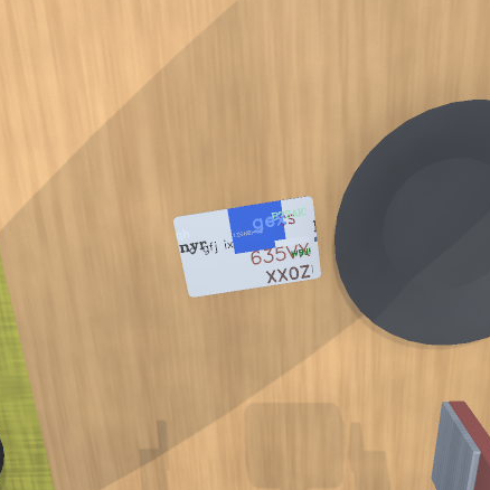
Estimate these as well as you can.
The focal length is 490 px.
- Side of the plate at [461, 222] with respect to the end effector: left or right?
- right
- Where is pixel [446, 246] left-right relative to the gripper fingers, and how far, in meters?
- 0.131 meters to the right
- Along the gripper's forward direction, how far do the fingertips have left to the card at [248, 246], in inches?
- 7.7 inches
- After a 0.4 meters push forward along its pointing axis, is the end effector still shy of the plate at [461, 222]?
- nope
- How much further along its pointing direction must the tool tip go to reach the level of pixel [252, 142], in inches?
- 7.7 inches
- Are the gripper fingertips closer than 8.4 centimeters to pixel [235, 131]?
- nope
